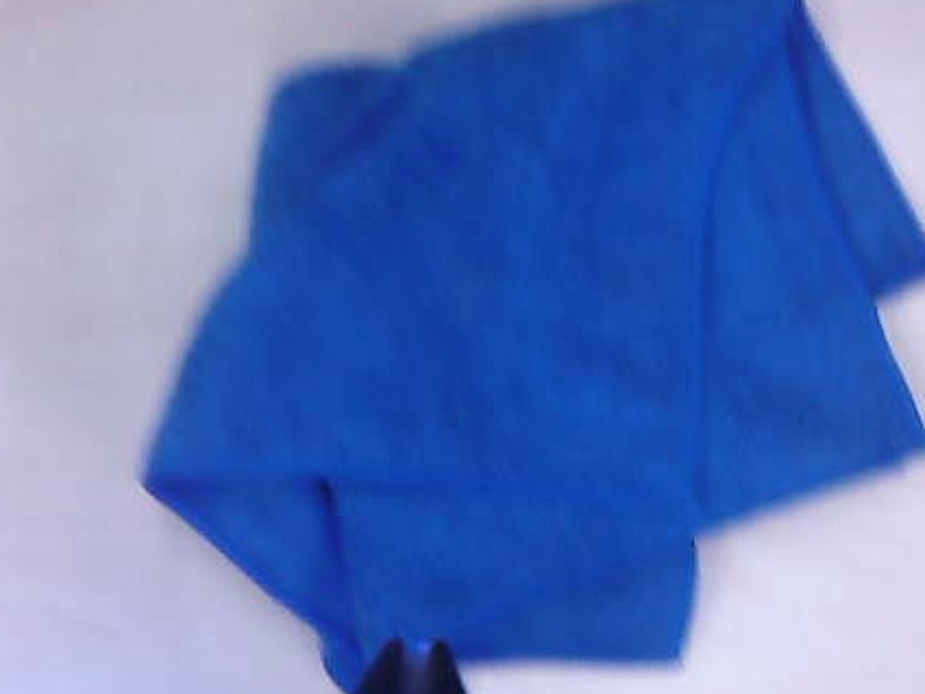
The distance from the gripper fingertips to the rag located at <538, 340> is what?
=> 200 millimeters
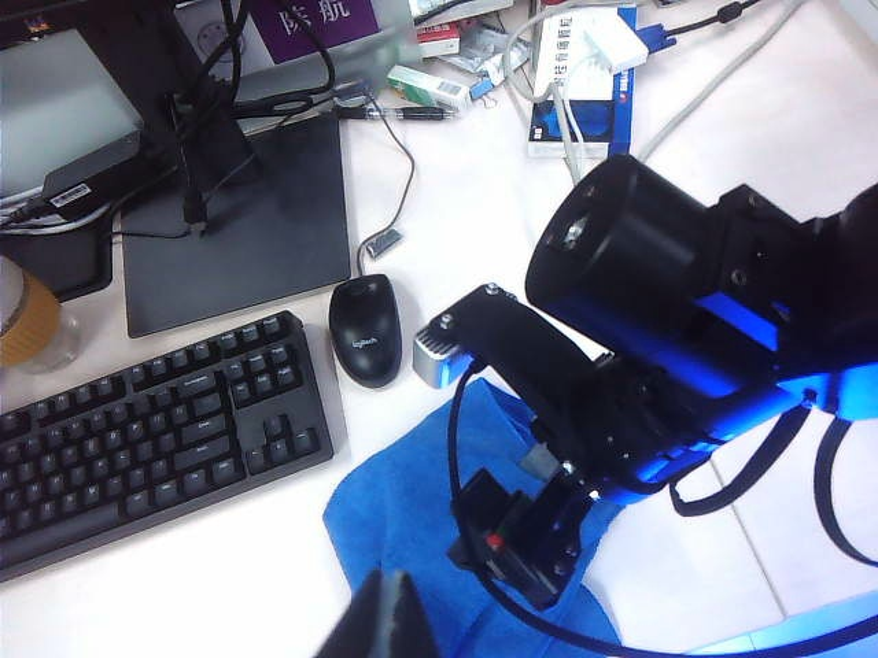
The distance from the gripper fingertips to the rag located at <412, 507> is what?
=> 381 millimeters
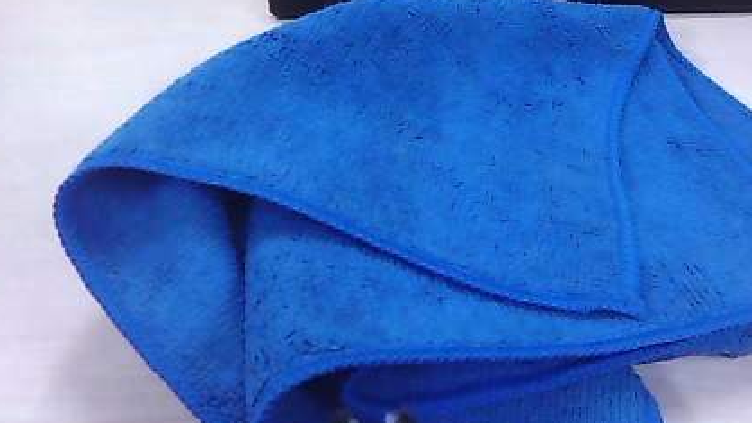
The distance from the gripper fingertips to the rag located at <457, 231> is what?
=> 133 millimeters
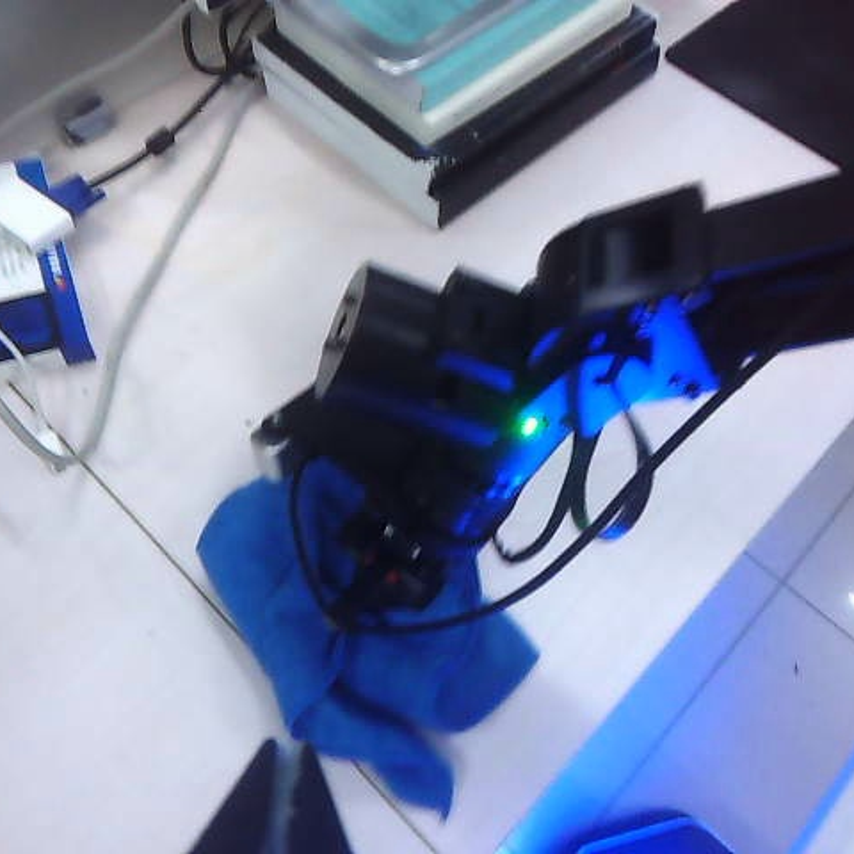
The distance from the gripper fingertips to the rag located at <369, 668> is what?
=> 358 millimeters
